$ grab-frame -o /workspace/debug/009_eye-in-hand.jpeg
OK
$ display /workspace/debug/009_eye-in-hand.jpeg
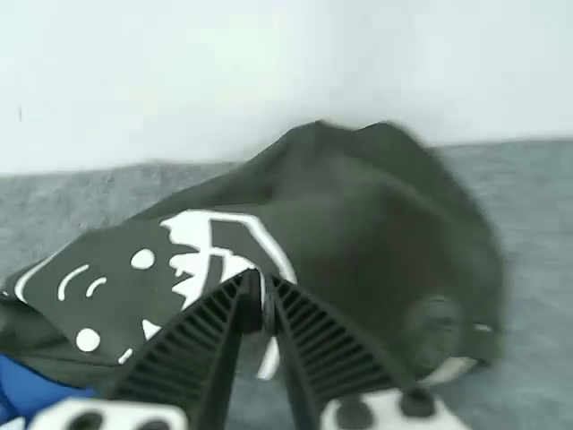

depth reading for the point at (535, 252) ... 24.4 centimeters
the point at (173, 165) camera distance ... 28.8 centimeters
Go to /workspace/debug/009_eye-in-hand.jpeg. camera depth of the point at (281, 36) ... 20.6 centimeters
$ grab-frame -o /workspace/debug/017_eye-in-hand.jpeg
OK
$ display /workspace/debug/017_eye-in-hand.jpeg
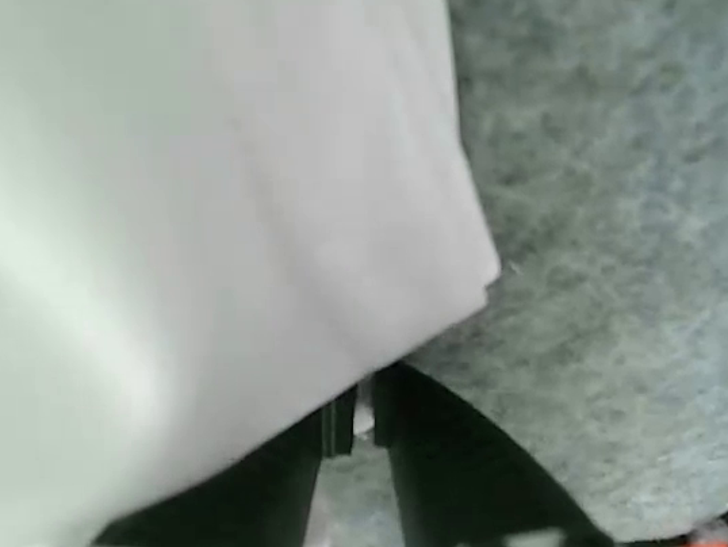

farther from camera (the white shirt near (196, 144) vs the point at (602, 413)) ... the point at (602, 413)
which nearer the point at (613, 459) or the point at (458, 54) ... the point at (458, 54)
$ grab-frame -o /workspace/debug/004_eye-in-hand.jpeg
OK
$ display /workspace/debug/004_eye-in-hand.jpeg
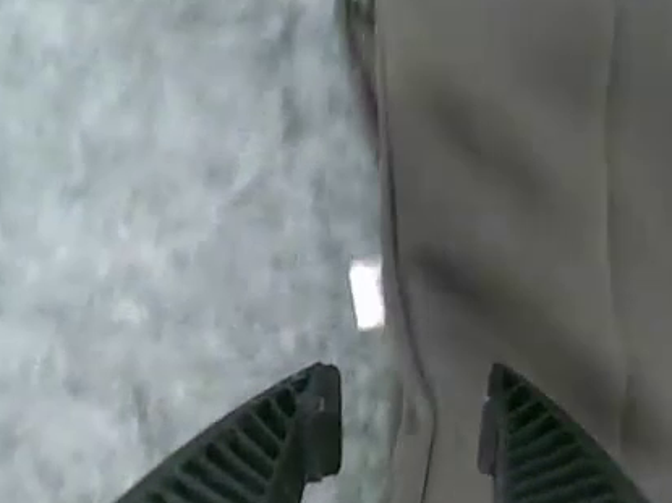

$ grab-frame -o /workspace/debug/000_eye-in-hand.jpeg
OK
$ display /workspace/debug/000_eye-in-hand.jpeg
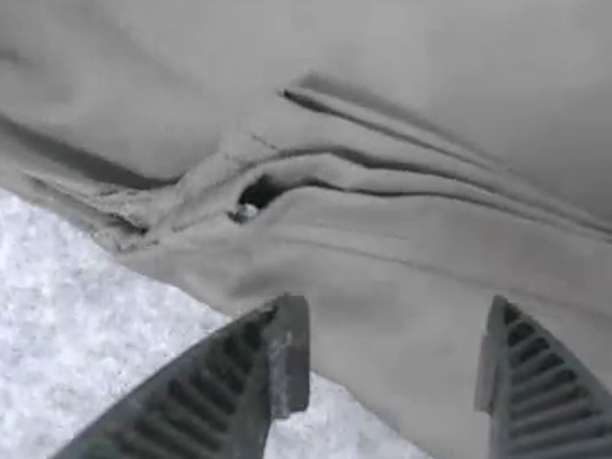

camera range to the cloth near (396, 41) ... 18.1 centimeters
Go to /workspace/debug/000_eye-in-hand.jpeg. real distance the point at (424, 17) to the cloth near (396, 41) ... 0.9 centimeters
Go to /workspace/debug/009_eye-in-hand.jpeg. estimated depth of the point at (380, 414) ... 7.5 centimeters
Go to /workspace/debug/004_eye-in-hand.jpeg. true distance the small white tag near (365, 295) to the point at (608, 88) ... 7.4 centimeters
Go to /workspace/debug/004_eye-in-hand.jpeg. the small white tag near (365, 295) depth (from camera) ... 17.8 centimeters
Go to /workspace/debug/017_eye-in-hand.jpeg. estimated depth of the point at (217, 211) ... 8.6 centimeters
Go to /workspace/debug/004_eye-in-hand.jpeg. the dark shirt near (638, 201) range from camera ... 16.4 centimeters
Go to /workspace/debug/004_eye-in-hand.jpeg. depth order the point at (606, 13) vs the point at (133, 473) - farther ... the point at (133, 473)
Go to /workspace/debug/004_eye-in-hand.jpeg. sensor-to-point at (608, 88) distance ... 16.1 centimeters
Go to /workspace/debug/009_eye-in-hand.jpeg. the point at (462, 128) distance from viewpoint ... 26.8 centimeters
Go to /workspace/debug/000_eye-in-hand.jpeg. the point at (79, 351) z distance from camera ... 20.3 centimeters
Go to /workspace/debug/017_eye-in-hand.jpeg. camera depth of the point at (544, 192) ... 9.1 centimeters
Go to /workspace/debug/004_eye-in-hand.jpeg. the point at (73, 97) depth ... 17.2 centimeters
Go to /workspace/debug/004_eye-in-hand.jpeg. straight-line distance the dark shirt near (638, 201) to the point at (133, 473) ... 14.0 centimeters
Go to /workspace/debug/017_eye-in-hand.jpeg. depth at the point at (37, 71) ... 7.0 centimeters
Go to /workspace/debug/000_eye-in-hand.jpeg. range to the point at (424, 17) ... 18.0 centimeters
